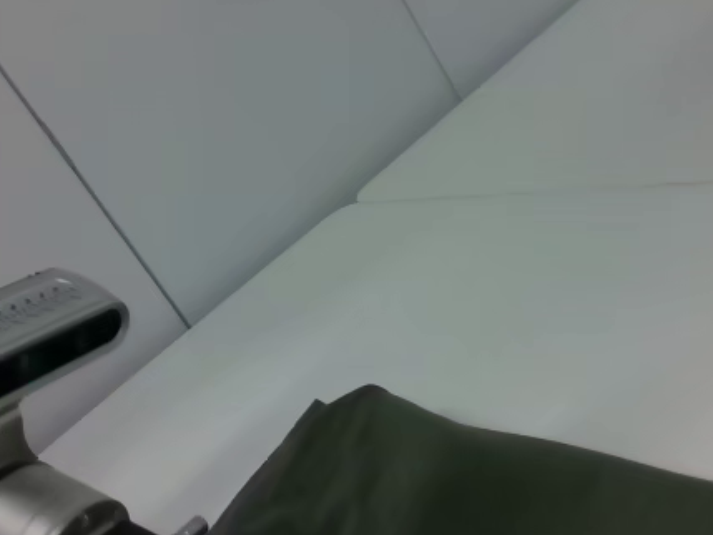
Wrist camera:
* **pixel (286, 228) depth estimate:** 1.001m
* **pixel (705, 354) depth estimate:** 0.475m
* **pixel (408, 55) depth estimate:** 1.056m
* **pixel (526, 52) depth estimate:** 1.098m
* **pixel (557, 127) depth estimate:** 0.843m
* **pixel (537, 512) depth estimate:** 0.420m
